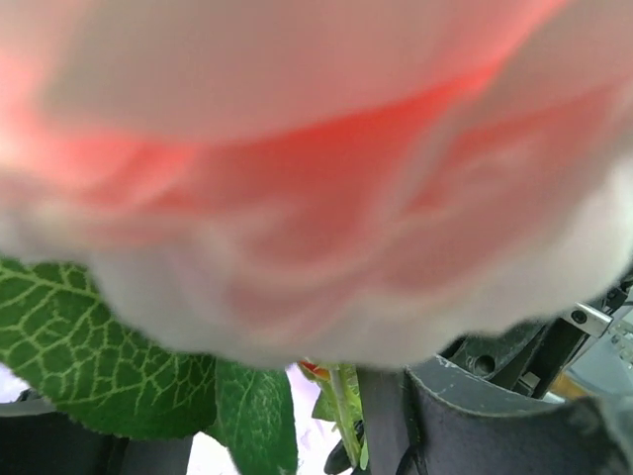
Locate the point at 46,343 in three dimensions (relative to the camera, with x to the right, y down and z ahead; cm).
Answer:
(-3.9, 1.5, 5.9)

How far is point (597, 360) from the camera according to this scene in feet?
3.41

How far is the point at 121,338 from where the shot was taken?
0.07 meters

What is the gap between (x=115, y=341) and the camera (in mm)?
68

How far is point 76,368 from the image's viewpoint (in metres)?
0.06

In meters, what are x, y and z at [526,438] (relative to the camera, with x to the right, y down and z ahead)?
(0.022, 0.021, 0.044)

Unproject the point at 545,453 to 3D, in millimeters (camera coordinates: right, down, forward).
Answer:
(22, 21, 41)

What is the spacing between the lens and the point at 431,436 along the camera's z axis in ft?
0.21

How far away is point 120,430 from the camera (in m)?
0.07

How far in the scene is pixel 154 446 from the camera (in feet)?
0.30

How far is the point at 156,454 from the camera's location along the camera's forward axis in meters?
0.09

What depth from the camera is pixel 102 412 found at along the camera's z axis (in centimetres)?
6.5

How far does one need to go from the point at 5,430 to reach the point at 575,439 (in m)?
0.06
